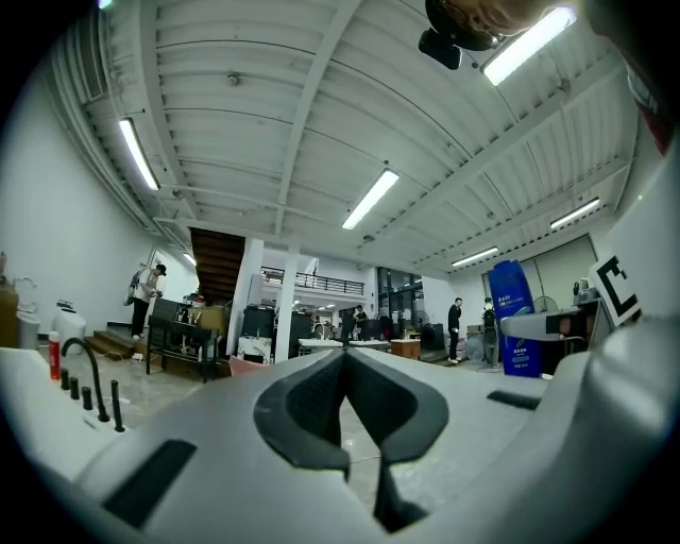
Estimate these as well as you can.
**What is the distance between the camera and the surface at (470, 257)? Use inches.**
130.2 in

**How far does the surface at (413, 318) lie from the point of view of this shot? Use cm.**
547.5 cm

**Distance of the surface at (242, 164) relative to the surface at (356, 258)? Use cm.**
296.0 cm

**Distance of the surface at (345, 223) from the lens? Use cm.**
243.5 cm

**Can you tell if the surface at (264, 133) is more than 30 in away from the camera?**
yes

